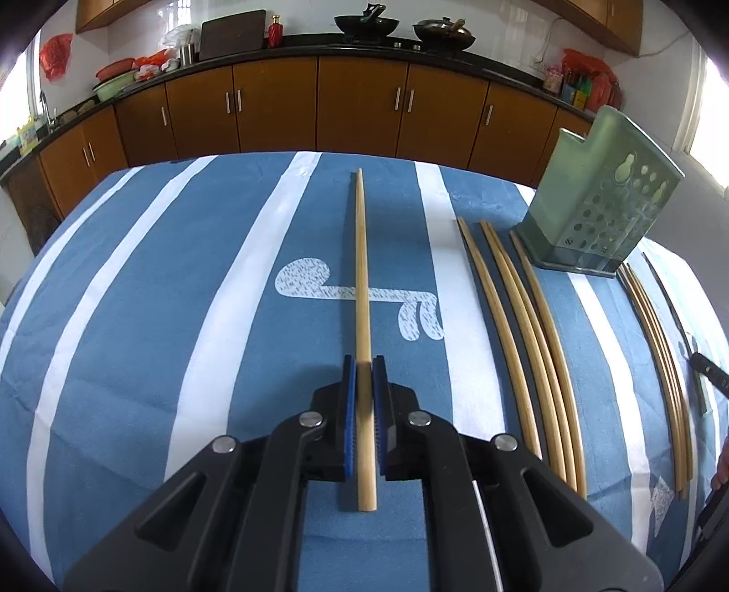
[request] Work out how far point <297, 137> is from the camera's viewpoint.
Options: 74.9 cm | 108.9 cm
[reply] 108.9 cm
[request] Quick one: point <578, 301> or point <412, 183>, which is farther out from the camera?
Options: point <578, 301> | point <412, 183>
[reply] point <412, 183>
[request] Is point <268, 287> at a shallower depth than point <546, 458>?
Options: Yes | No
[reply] No
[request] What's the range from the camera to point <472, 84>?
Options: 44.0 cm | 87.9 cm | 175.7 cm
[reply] 87.9 cm
